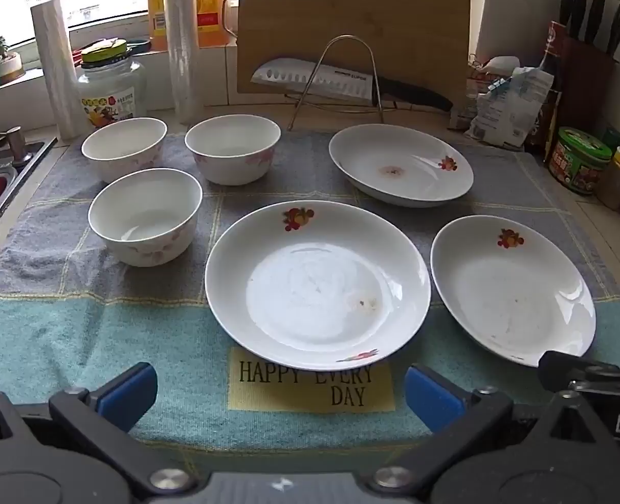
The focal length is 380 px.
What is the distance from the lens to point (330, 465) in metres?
0.222

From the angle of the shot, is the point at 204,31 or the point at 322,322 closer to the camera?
the point at 322,322

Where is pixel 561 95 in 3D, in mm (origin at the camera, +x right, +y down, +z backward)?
(441, -277, -514)

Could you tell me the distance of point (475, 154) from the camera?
542 millimetres

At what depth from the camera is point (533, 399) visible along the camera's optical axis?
25.7 cm

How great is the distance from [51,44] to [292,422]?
60.6cm

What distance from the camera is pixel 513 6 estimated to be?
504 mm

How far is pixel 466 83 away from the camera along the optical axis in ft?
1.737

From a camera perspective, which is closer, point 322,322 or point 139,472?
point 139,472

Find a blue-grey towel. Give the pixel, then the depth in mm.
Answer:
[82, 342], 265 mm

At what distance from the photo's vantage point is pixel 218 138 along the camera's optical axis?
45.0 centimetres

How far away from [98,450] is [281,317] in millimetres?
238

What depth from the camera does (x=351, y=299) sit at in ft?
1.042

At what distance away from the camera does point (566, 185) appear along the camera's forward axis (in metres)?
0.513

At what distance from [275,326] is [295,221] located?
0.114 meters

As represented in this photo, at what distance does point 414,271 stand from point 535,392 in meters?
0.151

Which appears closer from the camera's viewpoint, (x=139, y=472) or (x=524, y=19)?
(x=139, y=472)

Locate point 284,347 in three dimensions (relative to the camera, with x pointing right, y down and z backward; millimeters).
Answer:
(-18, 70, -272)
